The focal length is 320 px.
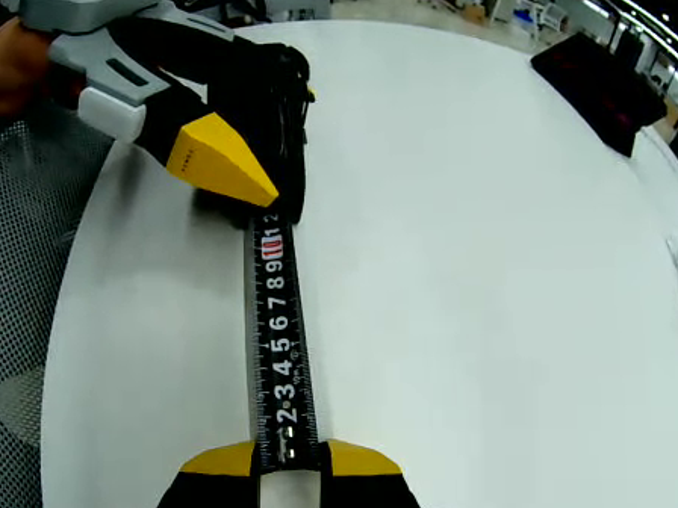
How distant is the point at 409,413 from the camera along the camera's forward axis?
0.13 metres

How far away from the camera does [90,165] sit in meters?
0.21

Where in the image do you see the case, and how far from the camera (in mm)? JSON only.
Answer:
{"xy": [265, 88], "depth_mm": 141}

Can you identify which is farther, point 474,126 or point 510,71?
point 510,71

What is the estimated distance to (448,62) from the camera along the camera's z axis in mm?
339

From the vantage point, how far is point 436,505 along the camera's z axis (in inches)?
4.23

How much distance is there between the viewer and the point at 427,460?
0.12 m

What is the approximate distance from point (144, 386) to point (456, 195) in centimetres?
21.7

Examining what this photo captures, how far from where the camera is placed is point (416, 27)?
1.370 feet

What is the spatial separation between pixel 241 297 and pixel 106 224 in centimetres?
11.6

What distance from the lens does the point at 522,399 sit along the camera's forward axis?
136 millimetres

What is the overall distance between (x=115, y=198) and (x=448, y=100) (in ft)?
0.99

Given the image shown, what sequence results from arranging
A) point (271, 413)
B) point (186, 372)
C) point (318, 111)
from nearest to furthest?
point (271, 413)
point (186, 372)
point (318, 111)

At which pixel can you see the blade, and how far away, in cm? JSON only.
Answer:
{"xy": [282, 339], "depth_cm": 11.9}

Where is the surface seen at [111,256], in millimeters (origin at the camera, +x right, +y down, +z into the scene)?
(-139, -2, 161)

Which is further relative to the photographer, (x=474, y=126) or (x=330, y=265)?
(x=474, y=126)

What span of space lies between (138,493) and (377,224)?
192mm

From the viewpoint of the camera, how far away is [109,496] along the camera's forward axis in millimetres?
89

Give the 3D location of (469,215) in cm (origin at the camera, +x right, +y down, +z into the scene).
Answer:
(8.6, -2.6, 19.7)
